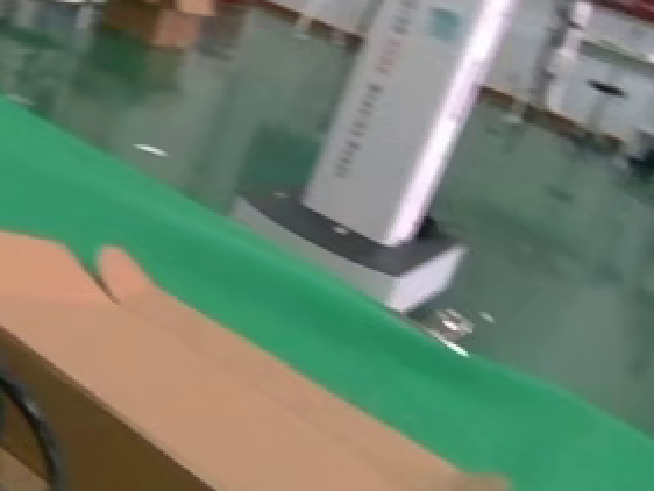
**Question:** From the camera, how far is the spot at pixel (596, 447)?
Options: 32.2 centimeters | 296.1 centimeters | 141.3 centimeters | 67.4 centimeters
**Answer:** 67.4 centimeters

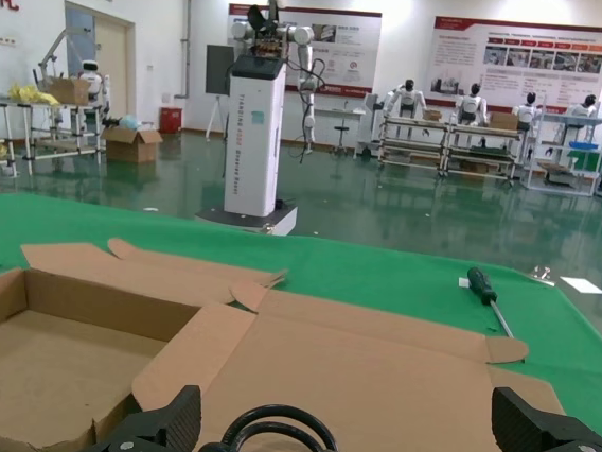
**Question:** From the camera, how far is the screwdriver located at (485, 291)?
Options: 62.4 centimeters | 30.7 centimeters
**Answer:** 62.4 centimeters

